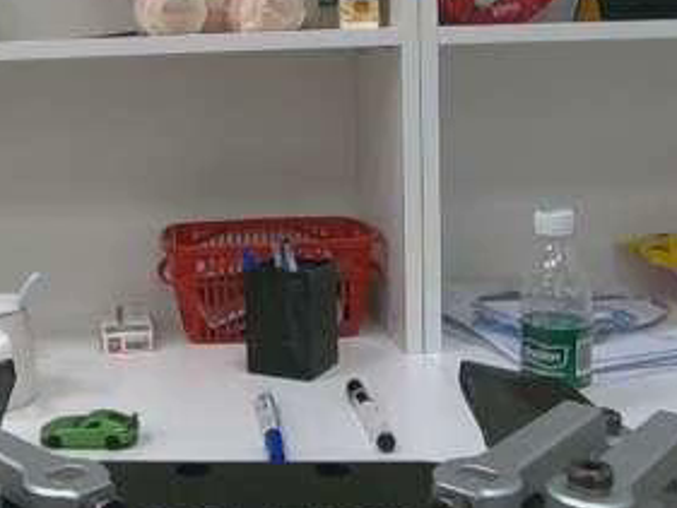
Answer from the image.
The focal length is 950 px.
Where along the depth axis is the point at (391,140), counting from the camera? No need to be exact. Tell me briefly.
40 inches, roughly.
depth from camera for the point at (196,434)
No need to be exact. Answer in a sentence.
The camera is 31 inches from the point at (196,434).
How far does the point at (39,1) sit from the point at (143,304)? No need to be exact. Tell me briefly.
Approximately 16 inches.
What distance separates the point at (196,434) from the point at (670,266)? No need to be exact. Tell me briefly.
Roughly 26 inches in a straight line.
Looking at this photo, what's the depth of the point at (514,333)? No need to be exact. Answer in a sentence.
The point at (514,333) sits about 40 inches away.
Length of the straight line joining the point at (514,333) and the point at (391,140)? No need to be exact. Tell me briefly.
About 9 inches apart.
